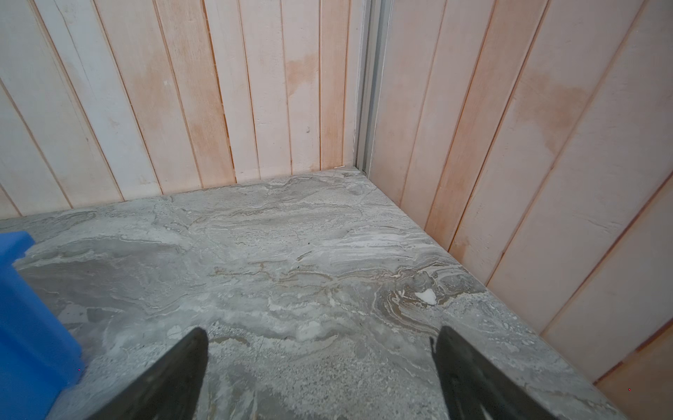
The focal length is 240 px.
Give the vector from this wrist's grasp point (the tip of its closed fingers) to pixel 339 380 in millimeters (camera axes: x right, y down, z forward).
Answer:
(16, 80, 93)

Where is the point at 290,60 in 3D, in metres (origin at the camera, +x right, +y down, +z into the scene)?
(-0.056, -0.242, 0.418)

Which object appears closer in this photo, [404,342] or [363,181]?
[404,342]

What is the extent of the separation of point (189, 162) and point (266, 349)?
36.3 centimetres

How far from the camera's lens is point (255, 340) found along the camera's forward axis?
213 millimetres

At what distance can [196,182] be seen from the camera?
0.460 m

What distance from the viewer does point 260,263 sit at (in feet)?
0.939

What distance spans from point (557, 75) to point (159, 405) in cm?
35.2

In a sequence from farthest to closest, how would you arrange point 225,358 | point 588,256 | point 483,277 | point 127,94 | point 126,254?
point 127,94 → point 483,277 → point 126,254 → point 588,256 → point 225,358

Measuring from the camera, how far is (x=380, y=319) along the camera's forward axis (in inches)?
8.96

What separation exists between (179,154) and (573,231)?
0.553 m

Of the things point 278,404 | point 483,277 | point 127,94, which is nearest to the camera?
point 278,404

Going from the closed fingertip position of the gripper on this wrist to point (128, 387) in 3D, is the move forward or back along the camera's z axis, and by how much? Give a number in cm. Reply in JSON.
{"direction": "back", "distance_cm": 3.1}

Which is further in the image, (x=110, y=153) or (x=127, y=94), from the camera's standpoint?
(x=110, y=153)

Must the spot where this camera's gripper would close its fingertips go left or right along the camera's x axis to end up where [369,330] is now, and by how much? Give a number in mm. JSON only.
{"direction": "right", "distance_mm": 46}

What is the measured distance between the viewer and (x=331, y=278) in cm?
26.7

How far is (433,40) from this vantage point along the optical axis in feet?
1.110

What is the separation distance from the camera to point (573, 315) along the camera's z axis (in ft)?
0.772

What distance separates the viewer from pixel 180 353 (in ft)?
0.248

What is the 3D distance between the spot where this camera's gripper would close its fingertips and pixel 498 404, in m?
0.058

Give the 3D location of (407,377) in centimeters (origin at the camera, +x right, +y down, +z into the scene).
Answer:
(6.9, 13.0, 18.9)

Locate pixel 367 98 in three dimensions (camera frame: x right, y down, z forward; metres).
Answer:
(0.091, -0.197, 0.465)

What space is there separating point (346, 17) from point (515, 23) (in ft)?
0.875

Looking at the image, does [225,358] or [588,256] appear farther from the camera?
[588,256]

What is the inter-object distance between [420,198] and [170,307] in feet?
1.247

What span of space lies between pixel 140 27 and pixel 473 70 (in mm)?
464

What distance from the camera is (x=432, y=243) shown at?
31.5 cm
